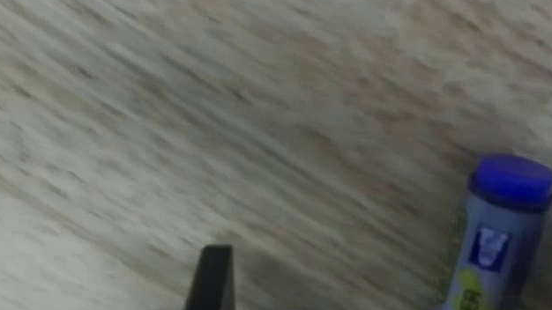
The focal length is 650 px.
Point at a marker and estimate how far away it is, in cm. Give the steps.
Pixel: (489, 275)
Endpoints: (451, 279), (519, 297)
Size in the image = √((519 − 451)² + (297 − 279)²) = 70 px
Actual size ≈ 1.6 cm
Distance from the camera = focal length × actual size ÷ size in the image = 650 × 1.6 ÷ 70 = 14.9 cm
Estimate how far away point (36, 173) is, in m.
0.17
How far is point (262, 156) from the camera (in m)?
0.16
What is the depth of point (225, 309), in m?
0.13
